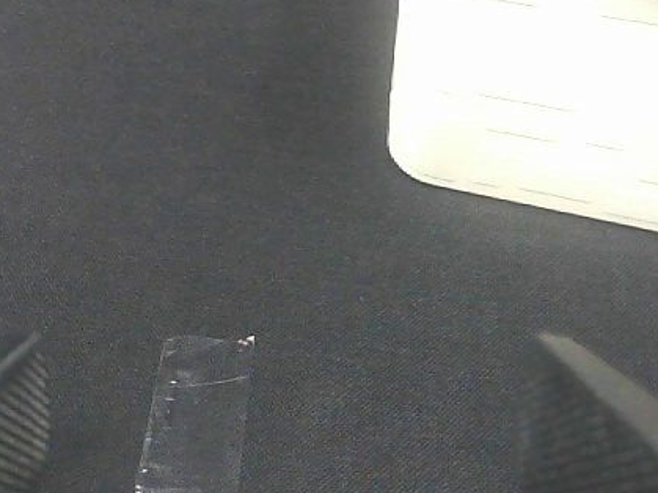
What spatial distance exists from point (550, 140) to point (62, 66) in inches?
11.80

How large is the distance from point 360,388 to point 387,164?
0.14 m

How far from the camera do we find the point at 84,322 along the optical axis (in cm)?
38.6

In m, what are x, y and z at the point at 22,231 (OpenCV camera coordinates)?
(-0.164, -0.008, 0.413)

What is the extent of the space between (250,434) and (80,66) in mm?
265

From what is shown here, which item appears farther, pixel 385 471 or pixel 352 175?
pixel 352 175

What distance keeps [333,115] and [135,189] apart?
5.12 inches

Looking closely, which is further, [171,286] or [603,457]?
[171,286]

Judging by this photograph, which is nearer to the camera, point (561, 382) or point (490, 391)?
point (561, 382)

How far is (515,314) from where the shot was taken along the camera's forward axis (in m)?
0.41

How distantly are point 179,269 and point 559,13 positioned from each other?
22.0 centimetres

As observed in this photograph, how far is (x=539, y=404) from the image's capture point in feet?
0.38

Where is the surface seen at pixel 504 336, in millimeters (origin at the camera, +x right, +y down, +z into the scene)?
(87, 44, 402)

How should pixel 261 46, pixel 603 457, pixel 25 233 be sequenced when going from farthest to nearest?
1. pixel 261 46
2. pixel 25 233
3. pixel 603 457

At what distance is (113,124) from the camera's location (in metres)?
0.46

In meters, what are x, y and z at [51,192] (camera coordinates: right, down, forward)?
(-0.155, -0.030, 0.430)

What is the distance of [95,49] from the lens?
0.50m

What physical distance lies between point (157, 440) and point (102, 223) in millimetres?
126

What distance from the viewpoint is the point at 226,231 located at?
1.393 feet

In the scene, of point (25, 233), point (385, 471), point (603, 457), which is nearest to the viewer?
point (603, 457)

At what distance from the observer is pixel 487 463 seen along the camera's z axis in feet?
1.19

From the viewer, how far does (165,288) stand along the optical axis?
40.1 centimetres

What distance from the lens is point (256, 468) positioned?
0.35m
